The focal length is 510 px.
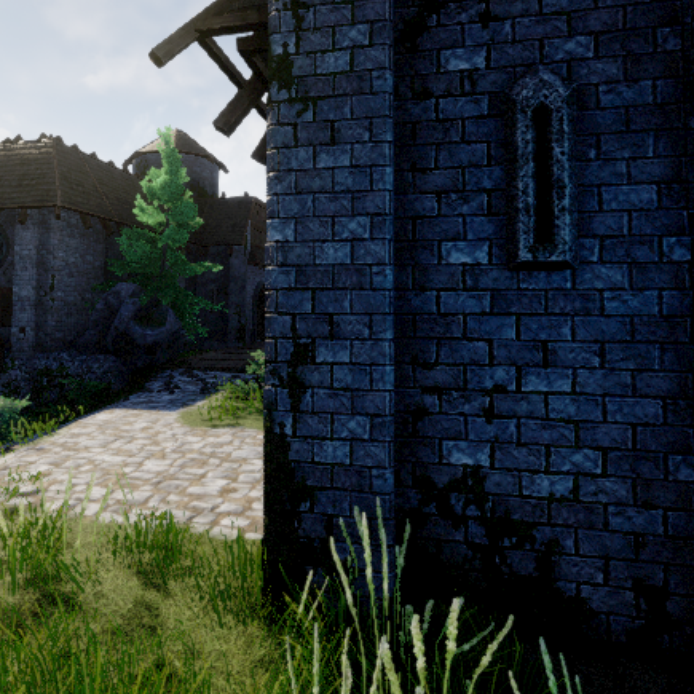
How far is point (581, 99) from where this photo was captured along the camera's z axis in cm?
368

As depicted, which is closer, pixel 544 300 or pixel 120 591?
pixel 544 300

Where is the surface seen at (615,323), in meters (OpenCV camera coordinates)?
(1.89, -0.20, 3.79)

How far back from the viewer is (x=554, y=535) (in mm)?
3978

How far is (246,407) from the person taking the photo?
1210 centimetres

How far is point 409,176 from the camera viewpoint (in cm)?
391

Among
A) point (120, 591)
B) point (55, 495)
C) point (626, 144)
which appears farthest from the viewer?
point (55, 495)

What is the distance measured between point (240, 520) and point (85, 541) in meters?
1.57

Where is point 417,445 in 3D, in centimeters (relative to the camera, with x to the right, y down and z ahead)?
(52, 72, 407)

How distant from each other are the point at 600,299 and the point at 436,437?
1.56 metres

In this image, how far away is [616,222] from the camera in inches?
147

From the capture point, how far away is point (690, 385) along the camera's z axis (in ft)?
12.3

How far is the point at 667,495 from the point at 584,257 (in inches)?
67.5

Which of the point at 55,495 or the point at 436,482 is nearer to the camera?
the point at 436,482

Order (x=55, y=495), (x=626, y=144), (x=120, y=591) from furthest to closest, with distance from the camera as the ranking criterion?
(x=55, y=495), (x=120, y=591), (x=626, y=144)

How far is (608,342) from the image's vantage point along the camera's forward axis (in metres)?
3.81

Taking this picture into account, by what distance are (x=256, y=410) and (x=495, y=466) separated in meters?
7.67

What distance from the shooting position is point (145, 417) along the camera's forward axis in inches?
426

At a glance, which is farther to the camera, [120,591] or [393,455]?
[120,591]

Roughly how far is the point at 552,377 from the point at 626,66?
2.31 metres

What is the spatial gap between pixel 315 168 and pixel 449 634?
304cm

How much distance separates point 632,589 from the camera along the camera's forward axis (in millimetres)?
3933

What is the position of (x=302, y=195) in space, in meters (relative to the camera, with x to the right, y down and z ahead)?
(-0.35, -1.19, 3.83)
